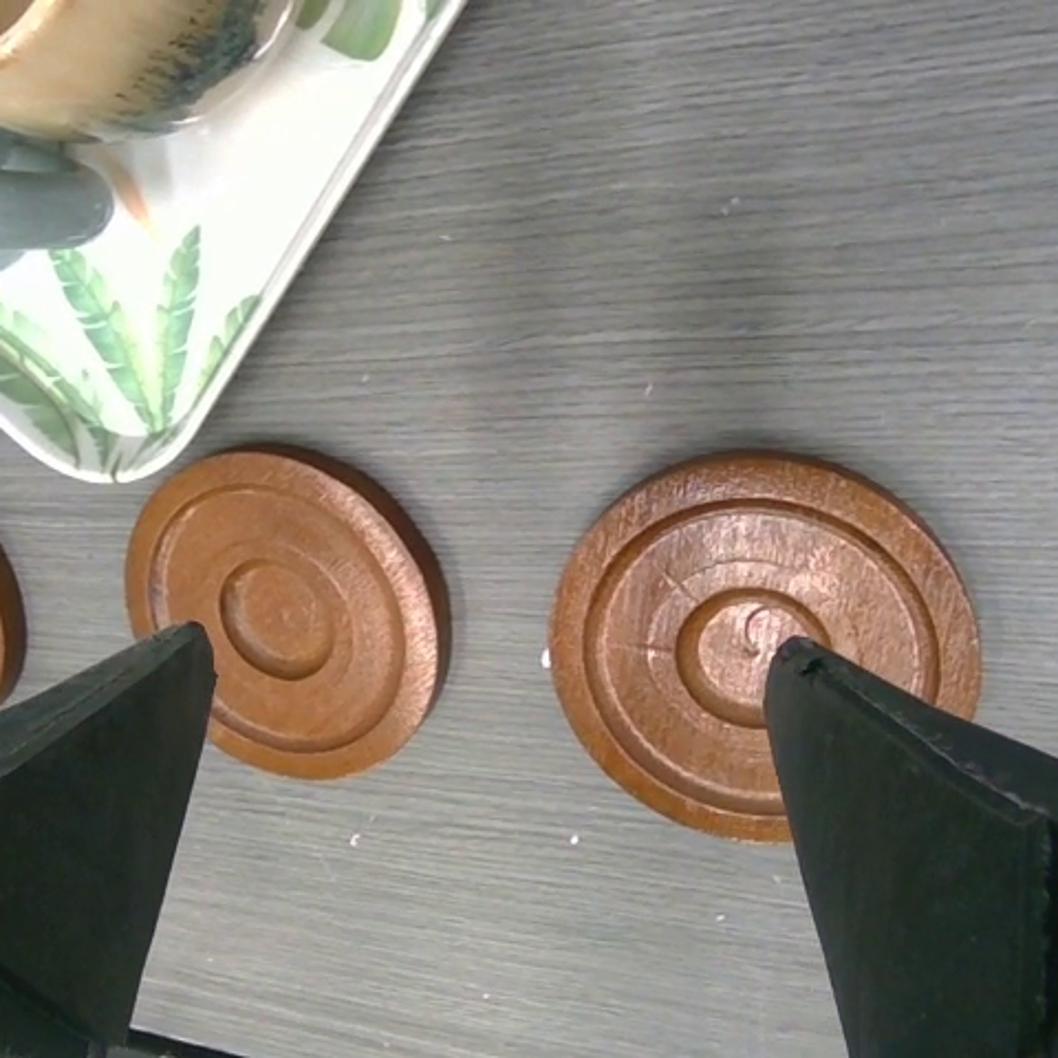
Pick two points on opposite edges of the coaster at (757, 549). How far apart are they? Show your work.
Actual size ≈ 10.8 cm
Edge pixels: (587, 749), (918, 523)
Size in pixels = √((918 - 587)² + (749 - 523)²) = 401 px
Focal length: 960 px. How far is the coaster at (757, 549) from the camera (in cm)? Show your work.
Depth = focal length × actual size / size in pixels = 960 × 10.8 / 401 = 25.9 cm
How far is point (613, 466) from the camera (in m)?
0.255
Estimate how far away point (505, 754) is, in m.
0.295
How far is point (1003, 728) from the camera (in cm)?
24.4
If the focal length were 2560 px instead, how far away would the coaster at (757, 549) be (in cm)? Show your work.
Depth = focal length × actual size / size in pixels = 2560 × 10.8 / 401 = 68.9 cm
